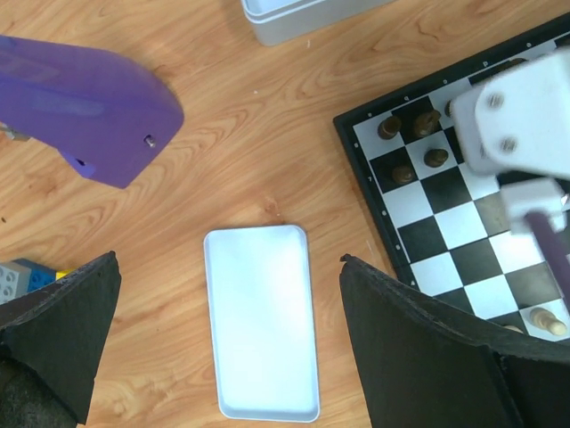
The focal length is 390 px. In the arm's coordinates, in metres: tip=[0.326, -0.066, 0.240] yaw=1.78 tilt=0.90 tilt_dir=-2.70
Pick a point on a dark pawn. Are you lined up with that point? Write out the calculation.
Dark pawn: at (403, 174)
Spot straight below the gripper: (295, 232)
Error right in the picture ~ 0.091 m
Error up in the picture ~ 0.051 m
Picture right, in the arm's axes = (cos(yaw), sin(yaw)) = (cos(1.78), sin(1.78)) = (-0.208, 0.978)
Picture up, in the arm's axes = (-sin(yaw), cos(yaw)) = (-0.978, -0.208)
Move = error right * picture right + error up * picture up = 0.091 * (-0.208, 0.978) + 0.051 * (-0.978, -0.208) = (-0.069, 0.078) m
Target = tip + move = (0.326, -0.066) + (-0.069, 0.078) = (0.257, 0.012) m
Length of the move = sqrt((-0.069)**2 + 0.078**2) = 0.104 m
Lined up (within 0.02 m)? 0.104 >= 0.02, so no
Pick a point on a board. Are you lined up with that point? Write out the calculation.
Board: at (474, 265)
Spot straight below the gripper: (295, 232)
Error right in the picture ~ 0.150 m
Error up in the picture ~ -0.023 m
Picture right, in the arm's axes = (cos(yaw), sin(yaw)) = (cos(1.78), sin(1.78)) = (-0.208, 0.978)
Picture up, in the arm's axes = (-sin(yaw), cos(yaw)) = (-0.978, -0.208)
Move = error right * picture right + error up * picture up = 0.150 * (-0.208, 0.978) + (-0.023) * (-0.978, -0.208) = (-0.009, 0.151) m
Target = tip + move = (0.326, -0.066) + (-0.009, 0.151) = (0.317, 0.085) m
Length of the move = sqrt((-0.009)**2 + 0.151**2) = 0.151 m
Lined up (within 0.02 m)? 0.151 >= 0.02, so no
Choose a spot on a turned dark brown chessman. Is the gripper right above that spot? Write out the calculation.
Turned dark brown chessman: at (390, 127)
Spot straight below the gripper: (295, 232)
Error right in the picture ~ 0.078 m
Error up in the picture ~ 0.086 m
Picture right, in the arm's axes = (cos(yaw), sin(yaw)) = (cos(1.78), sin(1.78)) = (-0.208, 0.978)
Picture up, in the arm's axes = (-sin(yaw), cos(yaw)) = (-0.978, -0.208)
Move = error right * picture right + error up * picture up = 0.078 * (-0.208, 0.978) + 0.086 * (-0.978, -0.208) = (-0.100, 0.058) m
Target = tip + move = (0.326, -0.066) + (-0.100, 0.058) = (0.226, -0.008) m
Length of the move = sqrt((-0.100)**2 + 0.058**2) = 0.116 m
Lined up (within 0.02 m)? 0.116 >= 0.02, so no
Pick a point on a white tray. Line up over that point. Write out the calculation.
White tray: at (256, 256)
Spot straight below the gripper: (295, 232)
Error right in the picture ~ -0.037 m
Error up in the picture ~ -0.025 m
Picture right, in the arm's axes = (cos(yaw), sin(yaw)) = (cos(1.78), sin(1.78)) = (-0.208, 0.978)
Picture up, in the arm's axes = (-sin(yaw), cos(yaw)) = (-0.978, -0.208)
Move = error right * picture right + error up * picture up = -0.037 * (-0.208, 0.978) + (-0.025) * (-0.978, -0.208) = (0.032, -0.031) m
Target = tip + move = (0.326, -0.066) + (0.032, -0.031) = (0.358, -0.097) m
Length of the move = sqrt(0.032**2 + (-0.031)**2) = 0.045 m
Lined up to begin with (within 0.02 m)? 0.045 >= 0.02, so no
